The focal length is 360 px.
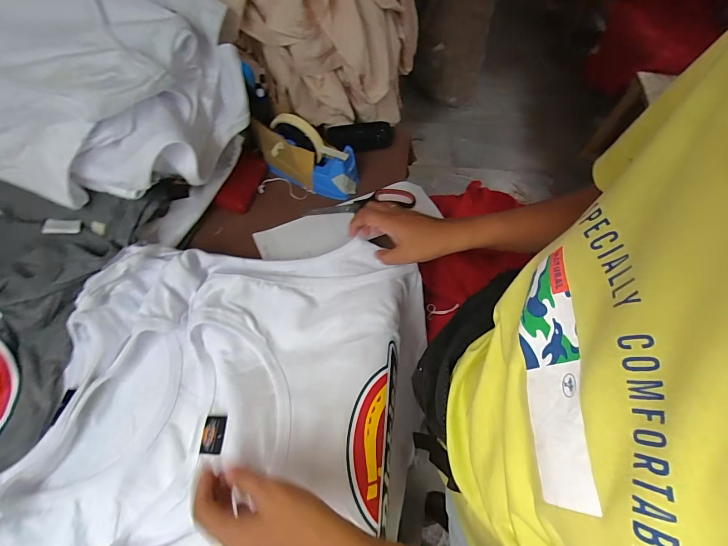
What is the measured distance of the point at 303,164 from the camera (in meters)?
0.552

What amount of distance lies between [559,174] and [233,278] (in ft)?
5.417

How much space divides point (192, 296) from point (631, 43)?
2.149 meters

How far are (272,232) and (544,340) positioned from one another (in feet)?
1.381

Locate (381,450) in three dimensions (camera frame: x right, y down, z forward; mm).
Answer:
(21, 209, 421)

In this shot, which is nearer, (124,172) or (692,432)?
(692,432)

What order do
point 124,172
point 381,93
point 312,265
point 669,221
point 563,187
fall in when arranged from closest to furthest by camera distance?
point 669,221 < point 124,172 < point 312,265 < point 381,93 < point 563,187

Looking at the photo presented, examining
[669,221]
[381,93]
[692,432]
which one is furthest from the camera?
[381,93]

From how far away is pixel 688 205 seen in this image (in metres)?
0.181

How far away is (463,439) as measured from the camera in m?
0.332

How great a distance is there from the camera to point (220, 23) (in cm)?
44.1

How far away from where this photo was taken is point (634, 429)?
168mm

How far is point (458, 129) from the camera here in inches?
67.97

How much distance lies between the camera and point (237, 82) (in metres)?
0.463

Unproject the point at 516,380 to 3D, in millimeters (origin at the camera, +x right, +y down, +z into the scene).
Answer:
(105, 74, 247)

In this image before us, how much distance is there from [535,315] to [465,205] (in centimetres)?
65.8

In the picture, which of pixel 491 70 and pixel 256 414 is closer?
pixel 256 414

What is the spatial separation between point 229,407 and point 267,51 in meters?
0.491

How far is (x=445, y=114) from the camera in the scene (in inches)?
68.73

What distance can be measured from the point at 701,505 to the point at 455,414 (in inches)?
8.71

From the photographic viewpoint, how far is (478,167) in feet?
5.571

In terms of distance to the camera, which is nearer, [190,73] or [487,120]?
[190,73]

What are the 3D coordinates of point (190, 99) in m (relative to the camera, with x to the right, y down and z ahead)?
(-0.202, -0.203, 0.419)
